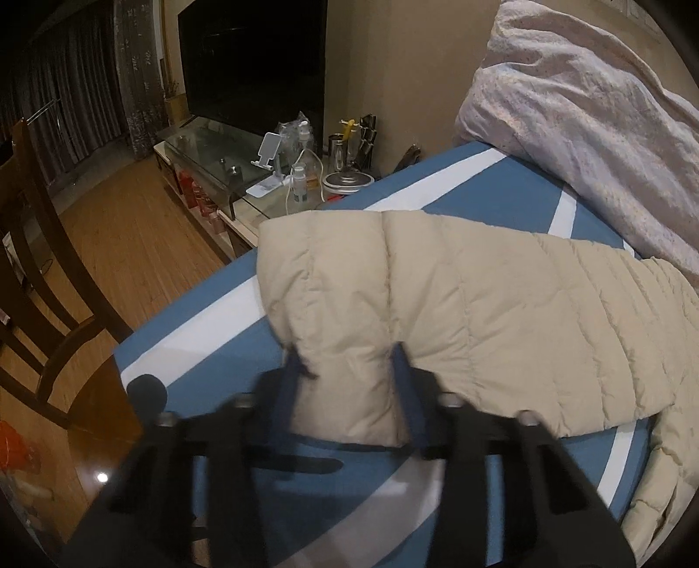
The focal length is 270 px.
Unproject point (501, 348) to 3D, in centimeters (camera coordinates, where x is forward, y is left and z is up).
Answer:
(12.2, -8.0, -3.3)

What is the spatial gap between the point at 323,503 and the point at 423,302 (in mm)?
108

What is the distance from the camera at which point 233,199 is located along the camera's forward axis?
0.741m

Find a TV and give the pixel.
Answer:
(254, 57)

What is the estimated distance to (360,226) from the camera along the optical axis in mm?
157

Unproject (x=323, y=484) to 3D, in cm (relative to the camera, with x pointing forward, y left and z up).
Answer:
(9.2, 1.0, -8.6)

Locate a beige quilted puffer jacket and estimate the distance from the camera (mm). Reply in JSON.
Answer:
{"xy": [481, 306], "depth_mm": 135}

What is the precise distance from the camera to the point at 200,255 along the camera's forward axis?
1.206 metres

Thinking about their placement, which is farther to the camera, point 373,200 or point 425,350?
point 373,200

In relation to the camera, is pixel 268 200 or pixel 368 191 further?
pixel 268 200

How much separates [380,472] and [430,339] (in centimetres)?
6.7

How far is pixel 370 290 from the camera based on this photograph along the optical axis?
0.130 meters

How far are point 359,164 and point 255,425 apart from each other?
2.543 ft

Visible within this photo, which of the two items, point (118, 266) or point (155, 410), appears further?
point (118, 266)

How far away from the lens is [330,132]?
713mm

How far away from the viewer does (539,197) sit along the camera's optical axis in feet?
0.844

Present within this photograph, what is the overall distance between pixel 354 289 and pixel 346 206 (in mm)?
103

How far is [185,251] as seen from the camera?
48.12 inches

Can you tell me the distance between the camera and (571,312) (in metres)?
0.136

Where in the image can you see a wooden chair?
(39,262)
